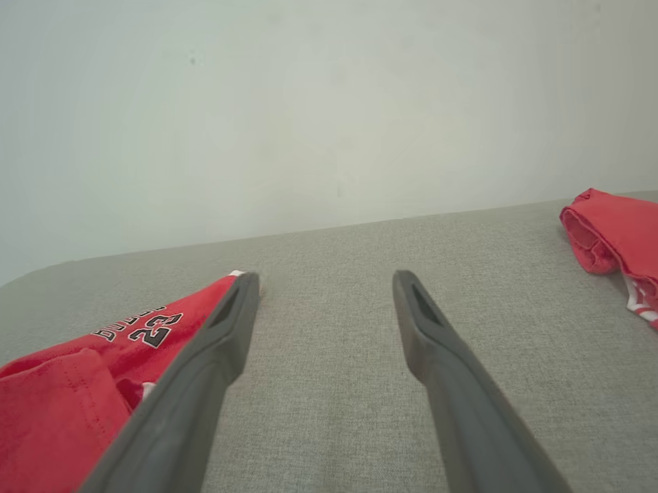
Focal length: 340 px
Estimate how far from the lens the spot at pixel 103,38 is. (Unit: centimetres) 55.9 centimetres
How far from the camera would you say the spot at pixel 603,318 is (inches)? 8.5 inches
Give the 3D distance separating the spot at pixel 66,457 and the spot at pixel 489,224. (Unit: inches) 15.7 inches
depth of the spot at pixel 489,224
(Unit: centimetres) 37.3 centimetres
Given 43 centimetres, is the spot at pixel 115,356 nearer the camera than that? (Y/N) Y
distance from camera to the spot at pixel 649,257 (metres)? 0.222 metres
